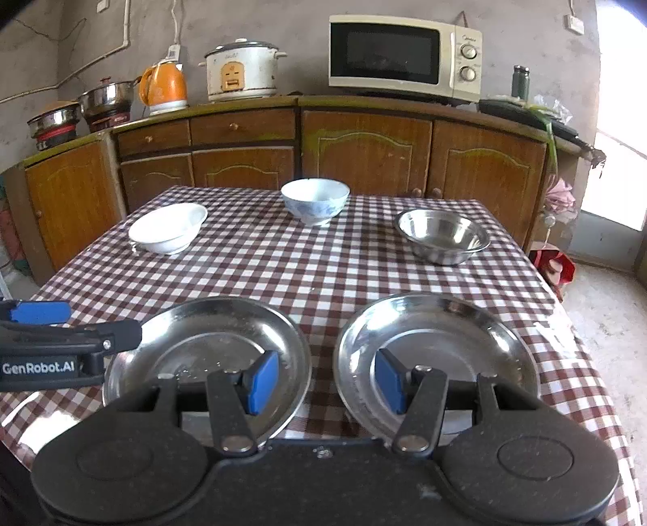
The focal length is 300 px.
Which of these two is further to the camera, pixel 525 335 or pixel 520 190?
pixel 520 190

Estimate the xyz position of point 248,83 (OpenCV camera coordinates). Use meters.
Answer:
(-0.261, -0.682, 0.836)

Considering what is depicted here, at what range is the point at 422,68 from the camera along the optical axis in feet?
2.231

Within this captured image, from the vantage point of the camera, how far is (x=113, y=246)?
1.641 feet

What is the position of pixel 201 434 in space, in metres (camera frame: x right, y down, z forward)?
(-0.106, 0.130, 0.222)

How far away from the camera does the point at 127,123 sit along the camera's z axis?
2.775 feet

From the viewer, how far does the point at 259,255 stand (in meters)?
0.480

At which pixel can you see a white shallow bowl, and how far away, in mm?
(168, 227), 520 mm

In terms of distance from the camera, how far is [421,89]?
0.715 meters

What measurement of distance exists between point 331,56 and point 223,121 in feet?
1.285

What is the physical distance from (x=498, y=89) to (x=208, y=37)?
1.357m

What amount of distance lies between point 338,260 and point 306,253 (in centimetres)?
5.3

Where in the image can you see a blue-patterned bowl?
[314, 199]

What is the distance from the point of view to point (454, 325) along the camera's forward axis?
33.0 centimetres

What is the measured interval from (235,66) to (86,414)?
1.039 meters

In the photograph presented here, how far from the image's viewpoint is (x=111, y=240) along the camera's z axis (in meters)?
0.515

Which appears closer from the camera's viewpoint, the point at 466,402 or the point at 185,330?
the point at 466,402

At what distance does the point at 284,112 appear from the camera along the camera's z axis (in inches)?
30.50

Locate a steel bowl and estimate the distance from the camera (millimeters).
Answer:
(443,235), 514 millimeters

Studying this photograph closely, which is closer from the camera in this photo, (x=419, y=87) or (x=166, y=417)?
(x=166, y=417)
